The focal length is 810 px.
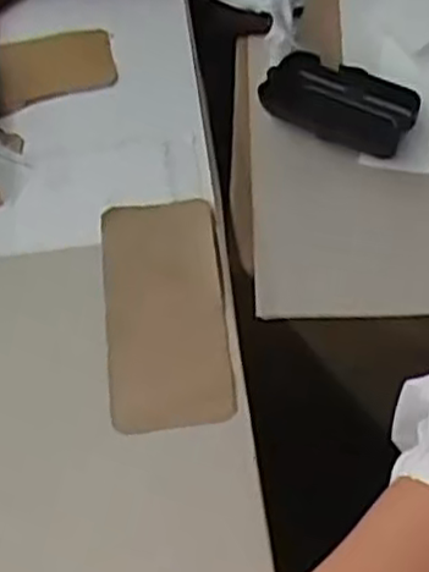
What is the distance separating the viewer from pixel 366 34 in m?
0.607

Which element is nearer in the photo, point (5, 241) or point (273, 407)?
point (273, 407)

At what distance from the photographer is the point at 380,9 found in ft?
2.072

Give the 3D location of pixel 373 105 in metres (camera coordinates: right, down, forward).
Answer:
(0.110, -0.123, 0.597)

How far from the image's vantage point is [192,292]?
1.610 feet

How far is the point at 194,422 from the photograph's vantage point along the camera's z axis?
0.442 meters

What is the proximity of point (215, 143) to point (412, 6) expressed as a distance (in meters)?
0.205

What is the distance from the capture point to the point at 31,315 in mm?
497

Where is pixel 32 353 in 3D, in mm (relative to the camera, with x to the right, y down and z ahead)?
(-110, 41, 483)

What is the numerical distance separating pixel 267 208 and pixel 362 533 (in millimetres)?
251

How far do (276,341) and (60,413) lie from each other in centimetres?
14.2

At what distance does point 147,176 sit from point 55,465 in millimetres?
208

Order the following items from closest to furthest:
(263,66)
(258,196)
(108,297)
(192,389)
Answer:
(192,389) < (108,297) < (258,196) < (263,66)

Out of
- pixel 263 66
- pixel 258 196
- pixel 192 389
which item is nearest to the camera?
pixel 192 389

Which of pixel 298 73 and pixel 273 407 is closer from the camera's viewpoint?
pixel 273 407

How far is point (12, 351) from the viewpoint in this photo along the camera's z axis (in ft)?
1.592

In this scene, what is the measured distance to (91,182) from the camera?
0.561m

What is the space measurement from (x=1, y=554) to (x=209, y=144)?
30.7 cm

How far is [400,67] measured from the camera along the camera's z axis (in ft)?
1.957

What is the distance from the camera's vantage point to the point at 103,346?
48.3 cm

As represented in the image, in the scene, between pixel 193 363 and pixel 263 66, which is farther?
pixel 263 66

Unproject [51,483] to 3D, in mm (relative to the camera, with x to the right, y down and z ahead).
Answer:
(-94, 114, 455)

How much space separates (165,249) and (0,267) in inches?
4.17
